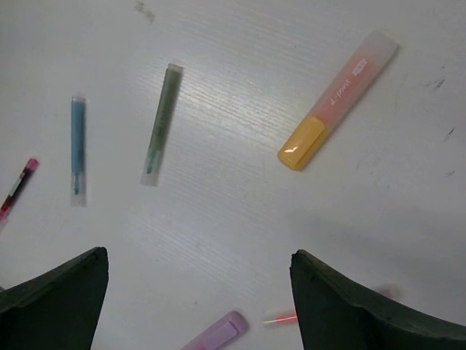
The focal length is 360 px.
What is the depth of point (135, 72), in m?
0.35
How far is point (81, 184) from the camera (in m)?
0.40
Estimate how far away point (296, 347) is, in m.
0.33
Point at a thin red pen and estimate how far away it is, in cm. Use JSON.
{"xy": [281, 317], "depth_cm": 33.5}
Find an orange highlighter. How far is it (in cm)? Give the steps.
Pixel: (336, 100)
Edges: (286, 165), (387, 37)
Size in the image = sqrt((387 - 286)**2 + (165 - 37)**2) = 163 px
Physical size ~ 12.0 cm
Distance from the camera = focal length * physical size / size in the image = 360 * 12.0 / 163 = 26.5 cm
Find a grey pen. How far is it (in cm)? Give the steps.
Pixel: (160, 124)
Edges: (148, 185), (176, 65)
Size in the image = sqrt((176 - 148)**2 + (185 - 65)**2) = 123 px
Physical size ~ 12.0 cm
Distance from the camera = focal length * physical size / size in the image = 360 * 12.0 / 123 = 35.1 cm
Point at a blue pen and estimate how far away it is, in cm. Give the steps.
Pixel: (78, 149)
Edges: (78, 97), (78, 205)
Size in the image = 205 - 97 = 108 px
Physical size ~ 11.9 cm
Distance from the camera = focal length * physical size / size in the image = 360 * 11.9 / 108 = 39.7 cm
